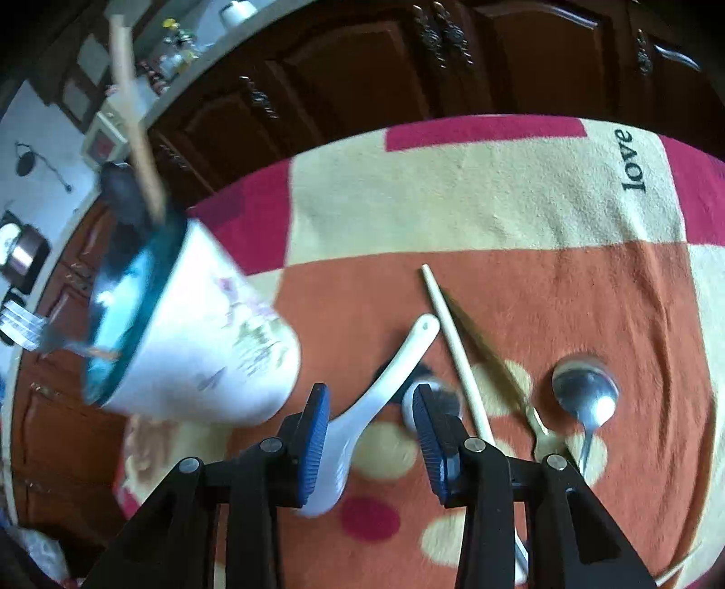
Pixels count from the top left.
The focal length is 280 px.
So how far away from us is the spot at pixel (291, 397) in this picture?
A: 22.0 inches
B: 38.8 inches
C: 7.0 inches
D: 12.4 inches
C
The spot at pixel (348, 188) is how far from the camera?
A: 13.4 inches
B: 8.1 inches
B
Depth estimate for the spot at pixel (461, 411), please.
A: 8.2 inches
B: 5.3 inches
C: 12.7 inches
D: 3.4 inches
B
